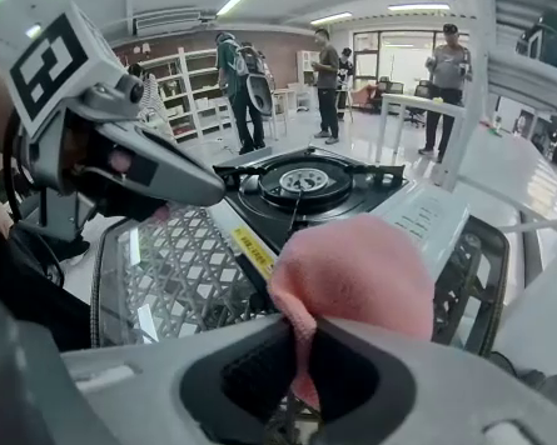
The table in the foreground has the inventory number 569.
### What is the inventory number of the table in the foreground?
The inventory number of the table is 569.

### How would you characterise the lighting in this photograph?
Bright indoor lighting

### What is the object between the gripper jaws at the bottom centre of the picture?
A pink cloth

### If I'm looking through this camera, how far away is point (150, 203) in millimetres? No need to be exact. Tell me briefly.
Point (150, 203) sits about 163 mm away.

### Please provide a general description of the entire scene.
A gripper holds a pink cloth in front of a portable gas stove on a table, with a second gripper bearing a black-and-white marker at the left. Behind them is a bright indoor room with white shelving, chairs and several people standing in the background.

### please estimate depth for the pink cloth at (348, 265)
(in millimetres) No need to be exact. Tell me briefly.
Looks like 105 mm.

